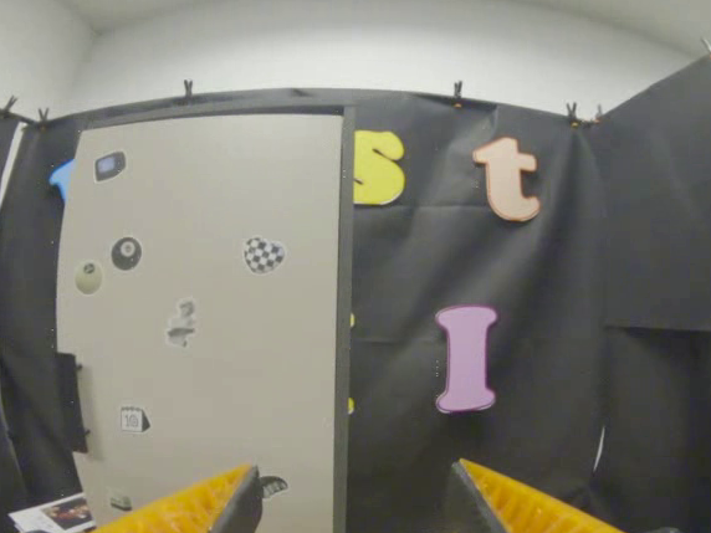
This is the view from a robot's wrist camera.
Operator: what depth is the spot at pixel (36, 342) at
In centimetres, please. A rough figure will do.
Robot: Around 88cm.
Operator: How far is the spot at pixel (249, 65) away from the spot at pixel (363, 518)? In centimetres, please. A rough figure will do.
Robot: About 162cm apart.
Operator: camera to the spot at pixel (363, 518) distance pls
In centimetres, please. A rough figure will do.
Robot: 89cm, roughly.
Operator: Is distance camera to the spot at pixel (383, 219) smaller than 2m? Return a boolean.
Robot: true
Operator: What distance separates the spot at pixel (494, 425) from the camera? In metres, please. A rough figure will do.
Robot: Depth: 0.94m.
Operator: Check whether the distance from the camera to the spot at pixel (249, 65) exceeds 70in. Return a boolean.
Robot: false
